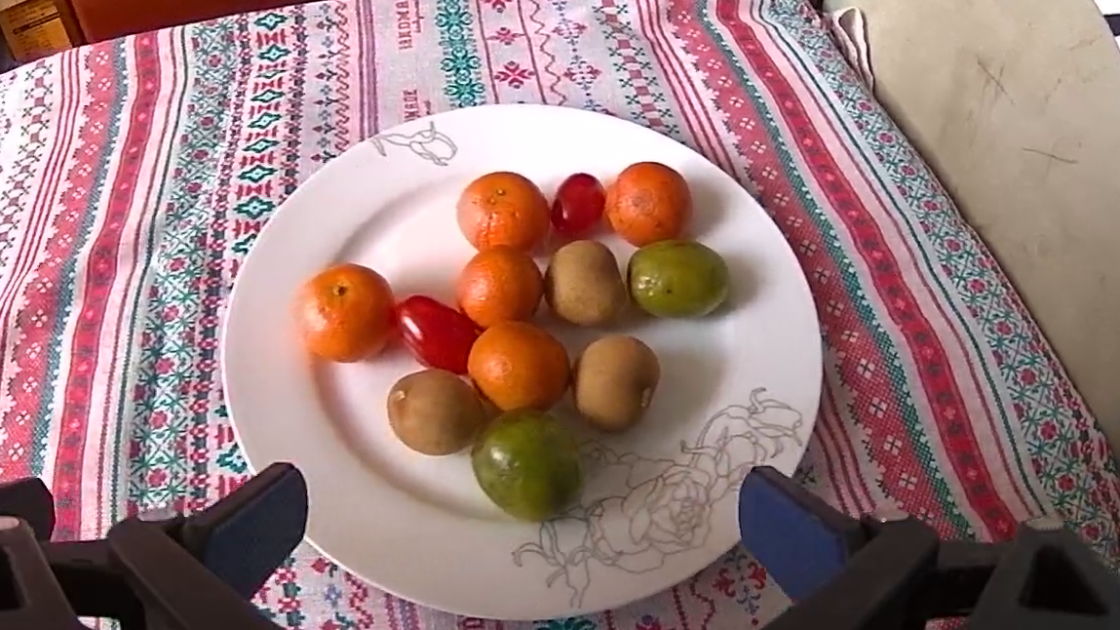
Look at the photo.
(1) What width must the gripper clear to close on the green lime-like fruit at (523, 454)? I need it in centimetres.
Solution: 3.2
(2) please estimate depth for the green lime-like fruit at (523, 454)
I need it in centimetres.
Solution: 19.3
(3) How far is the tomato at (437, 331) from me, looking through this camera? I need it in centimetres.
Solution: 22.8
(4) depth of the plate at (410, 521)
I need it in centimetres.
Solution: 20.4
